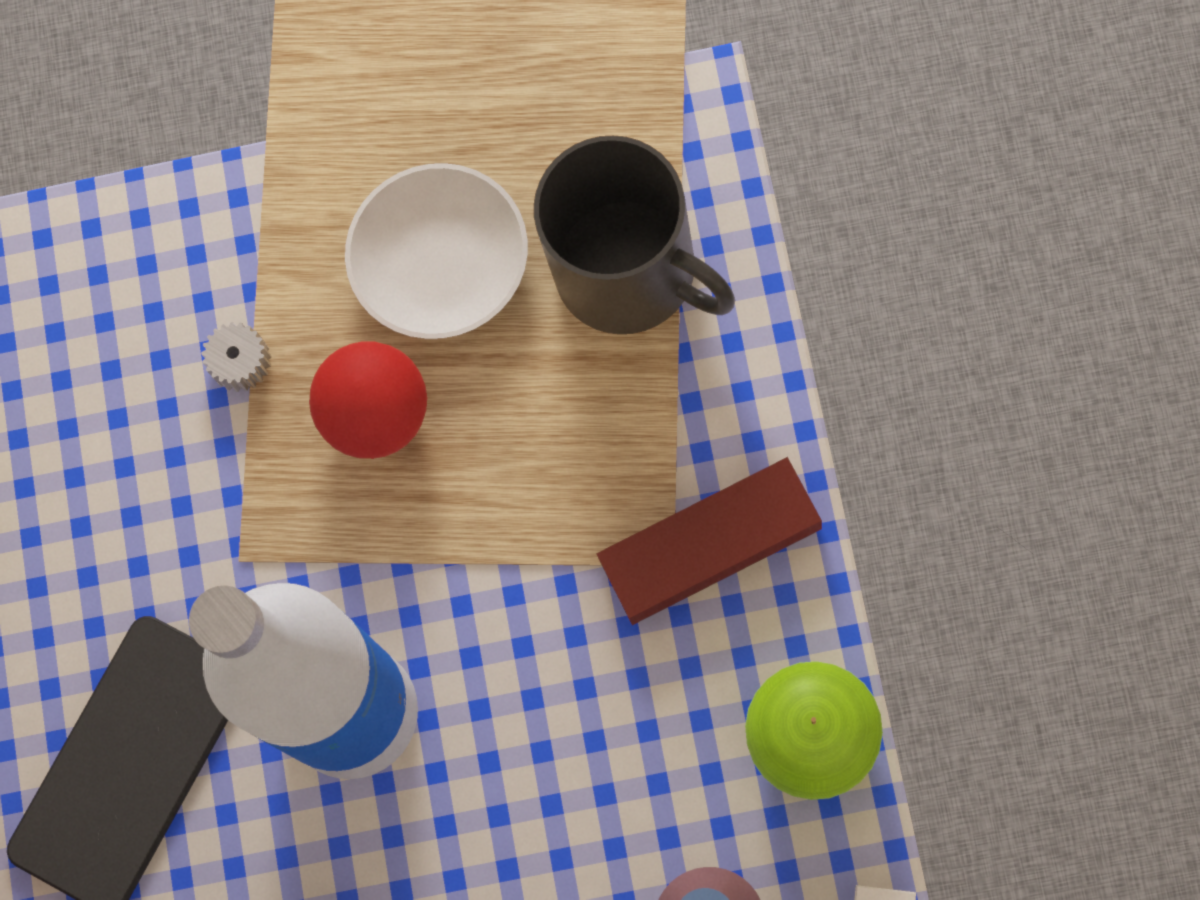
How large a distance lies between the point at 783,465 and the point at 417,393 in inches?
8.21

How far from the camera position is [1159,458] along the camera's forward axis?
7.333 feet

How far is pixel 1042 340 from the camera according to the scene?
227.3 centimetres

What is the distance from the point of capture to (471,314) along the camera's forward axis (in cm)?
138.1

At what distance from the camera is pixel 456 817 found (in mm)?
1324

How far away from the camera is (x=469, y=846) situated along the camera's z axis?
1.319m

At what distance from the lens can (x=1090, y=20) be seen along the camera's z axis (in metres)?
2.347

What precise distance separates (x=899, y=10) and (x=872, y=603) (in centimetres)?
59.9

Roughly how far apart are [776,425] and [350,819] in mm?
327

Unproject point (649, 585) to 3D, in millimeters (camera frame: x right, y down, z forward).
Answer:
(27, 75, 1320)

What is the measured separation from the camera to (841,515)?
1346mm

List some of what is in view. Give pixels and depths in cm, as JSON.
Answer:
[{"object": "phone", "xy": [122, 768], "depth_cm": 133.9}, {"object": "gear", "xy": [240, 348], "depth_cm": 137.9}]

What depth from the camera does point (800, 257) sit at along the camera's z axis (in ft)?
7.593

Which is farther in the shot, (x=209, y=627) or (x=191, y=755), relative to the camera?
(x=191, y=755)

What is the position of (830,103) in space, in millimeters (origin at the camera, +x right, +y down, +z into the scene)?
(227, -342, 2350)

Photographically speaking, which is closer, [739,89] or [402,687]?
[402,687]

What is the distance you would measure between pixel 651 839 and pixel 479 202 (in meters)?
0.383

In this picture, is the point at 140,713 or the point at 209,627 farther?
the point at 140,713
